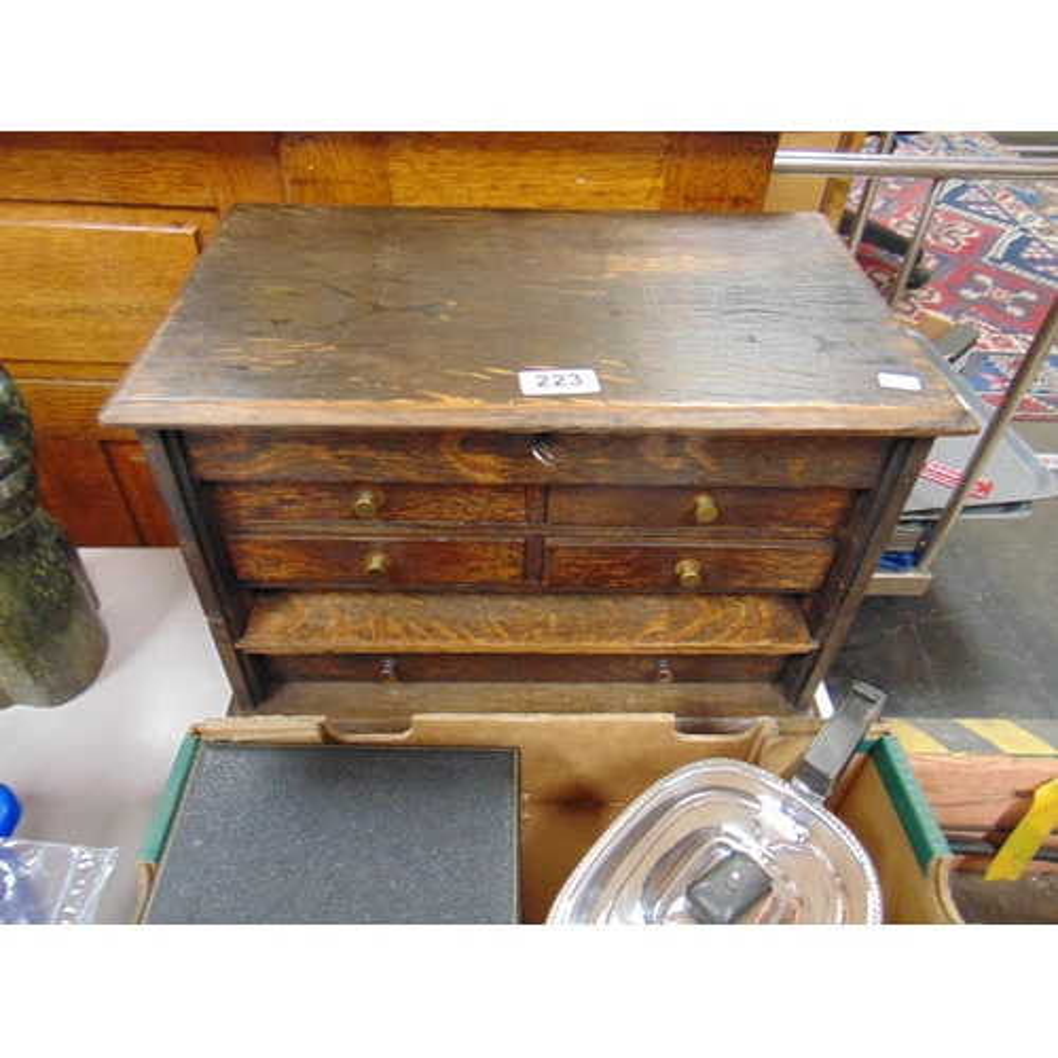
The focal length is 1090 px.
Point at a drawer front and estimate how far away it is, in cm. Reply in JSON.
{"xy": [540, 455], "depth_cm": 60.5}
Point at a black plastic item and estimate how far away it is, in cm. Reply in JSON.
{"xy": [343, 836], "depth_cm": 62.3}
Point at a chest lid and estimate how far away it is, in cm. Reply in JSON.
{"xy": [534, 326], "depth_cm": 63.7}
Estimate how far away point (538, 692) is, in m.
0.765
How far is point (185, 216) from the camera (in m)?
0.785
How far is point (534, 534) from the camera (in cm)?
66.3
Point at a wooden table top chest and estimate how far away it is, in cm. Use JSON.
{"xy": [527, 453], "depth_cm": 60.9}
